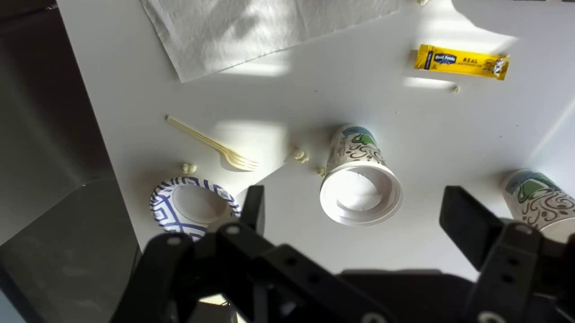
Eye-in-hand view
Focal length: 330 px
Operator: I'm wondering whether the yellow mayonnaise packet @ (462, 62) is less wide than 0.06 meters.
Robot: Yep.
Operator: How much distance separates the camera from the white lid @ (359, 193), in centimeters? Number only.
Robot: 39.0
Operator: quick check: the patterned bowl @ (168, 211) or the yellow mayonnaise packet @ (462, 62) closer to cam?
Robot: yellow mayonnaise packet
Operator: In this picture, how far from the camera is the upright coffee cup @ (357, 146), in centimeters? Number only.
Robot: 39.7
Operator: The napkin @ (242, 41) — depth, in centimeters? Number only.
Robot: 40.6
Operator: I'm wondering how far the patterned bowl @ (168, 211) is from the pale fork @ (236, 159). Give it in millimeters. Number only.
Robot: 170
